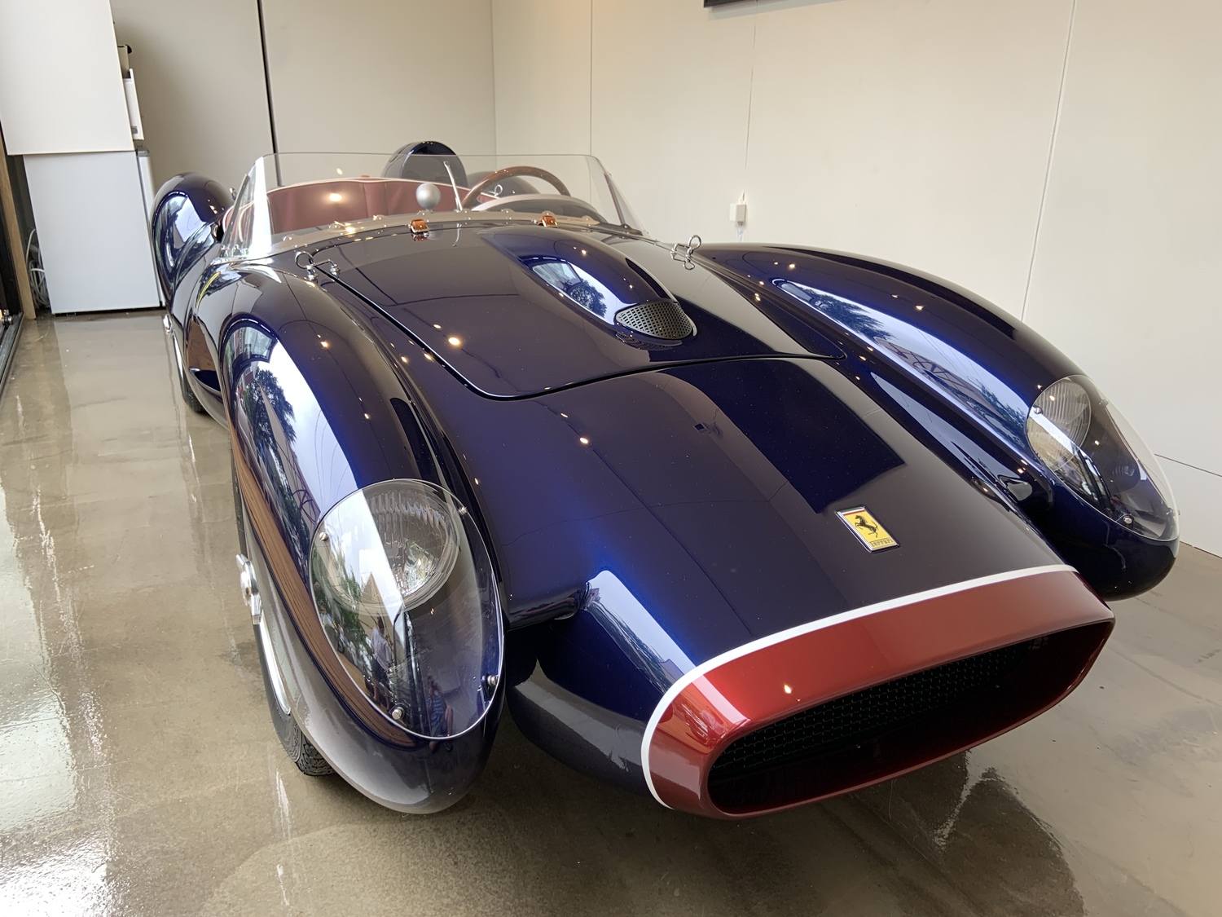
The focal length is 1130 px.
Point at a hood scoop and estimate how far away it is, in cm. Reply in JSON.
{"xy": [596, 283], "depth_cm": 247.0}
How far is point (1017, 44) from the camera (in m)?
3.957
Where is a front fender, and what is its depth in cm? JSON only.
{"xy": [297, 476], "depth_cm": 187.8}
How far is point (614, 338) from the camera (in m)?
2.344
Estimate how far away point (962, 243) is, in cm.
431.8
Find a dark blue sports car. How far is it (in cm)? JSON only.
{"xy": [637, 487], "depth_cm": 196.5}
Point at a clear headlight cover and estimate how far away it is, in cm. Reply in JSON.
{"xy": [410, 606], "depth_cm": 174.2}
